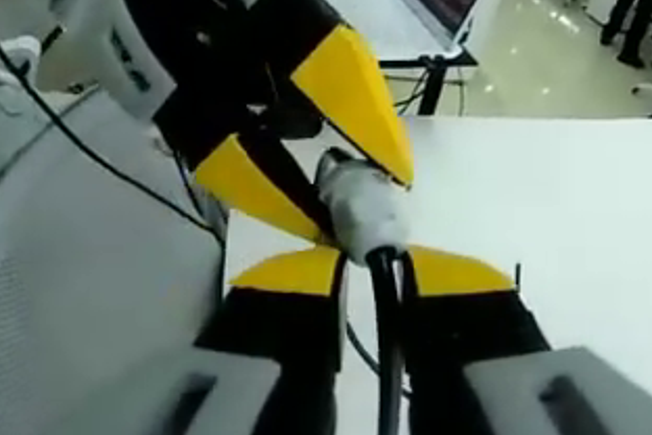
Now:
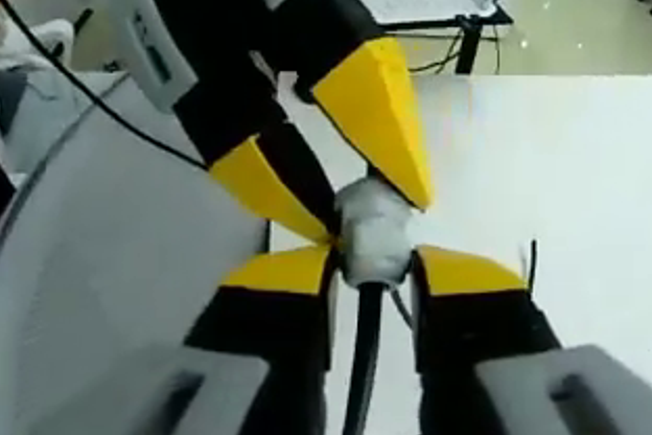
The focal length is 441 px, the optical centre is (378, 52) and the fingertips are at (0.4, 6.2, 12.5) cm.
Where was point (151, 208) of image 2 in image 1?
[105, 232]
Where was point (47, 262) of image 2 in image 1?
out of view
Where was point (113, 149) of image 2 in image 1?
[69, 169]
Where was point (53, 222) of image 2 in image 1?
[5, 237]
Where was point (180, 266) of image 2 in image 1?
[135, 294]
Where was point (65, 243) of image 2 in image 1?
[17, 259]
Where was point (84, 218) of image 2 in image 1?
[37, 236]
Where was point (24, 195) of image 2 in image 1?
out of view
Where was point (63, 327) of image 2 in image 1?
[12, 346]
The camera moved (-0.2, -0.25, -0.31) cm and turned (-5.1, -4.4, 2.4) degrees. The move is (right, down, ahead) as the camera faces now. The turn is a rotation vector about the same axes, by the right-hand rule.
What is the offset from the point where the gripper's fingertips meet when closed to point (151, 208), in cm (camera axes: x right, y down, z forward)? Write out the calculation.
In image 1: (105, 232)
Lens distortion: too large to triangulate
Depth: about 28.8 cm
Right of the camera: about -17.2 cm
Down from the camera: about 11.8 cm
Offset = (right, down, depth) - fingertips = (-17.2, 11.8, 28.8) - (0.4, 6.2, 12.5) = (-17.6, 5.6, 16.3) cm
Is that point where the fingertips would close? no
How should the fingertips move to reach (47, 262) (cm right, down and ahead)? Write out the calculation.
In image 1: out of view, so can't triangulate
Depth: about 18.7 cm
Right of the camera: about -20.0 cm
Down from the camera: about 12.7 cm
Offset = (right, down, depth) - fingertips = (-20.0, 12.7, 18.7) - (0.4, 6.2, 12.5) = (-20.4, 6.5, 6.2) cm
Is that point where the fingertips would close? no
